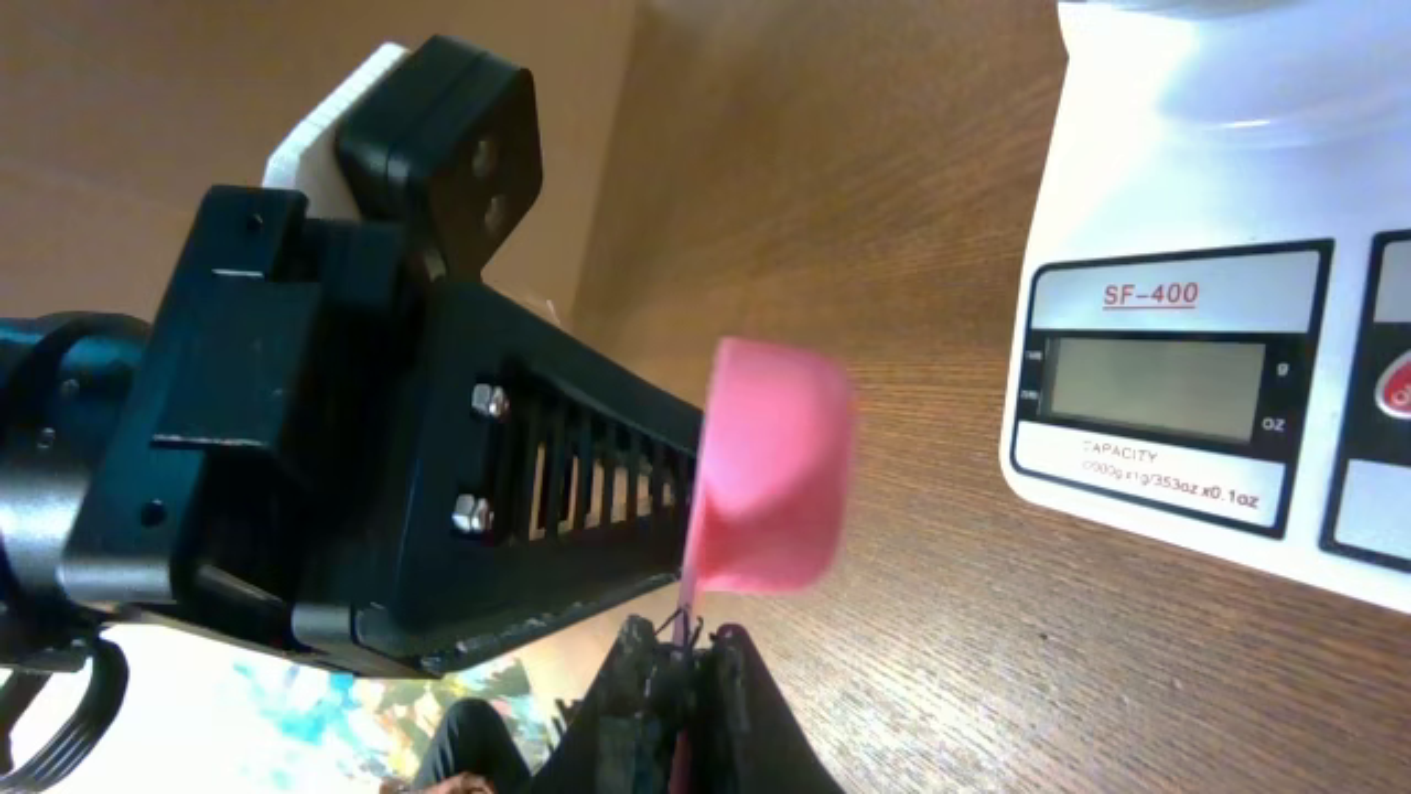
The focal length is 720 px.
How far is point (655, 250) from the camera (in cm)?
61.8
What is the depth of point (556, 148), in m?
0.883
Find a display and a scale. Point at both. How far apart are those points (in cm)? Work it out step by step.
Display: at (1149, 384), depth ≈ 16.0 cm
Scale: at (1207, 400), depth ≈ 14.8 cm
Gap in the image plane ≈ 0.6 cm
Depth gap = 16.0 − 14.8 = 1.2 cm
Straight-line distance = √(gap in the image plane² + depth gap²) = √(0.6² + 1.2²) = 1.3 cm
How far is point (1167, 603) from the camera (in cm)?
16.5
